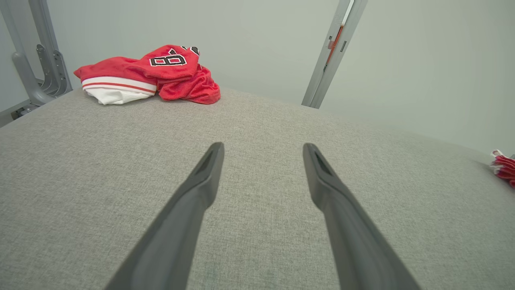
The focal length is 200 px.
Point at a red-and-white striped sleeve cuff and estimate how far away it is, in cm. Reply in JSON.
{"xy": [124, 83], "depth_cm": 30.4}
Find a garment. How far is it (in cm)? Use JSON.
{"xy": [167, 73], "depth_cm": 32.3}
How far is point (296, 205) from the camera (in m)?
0.22
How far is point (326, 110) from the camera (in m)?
0.78
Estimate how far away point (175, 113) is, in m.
0.31
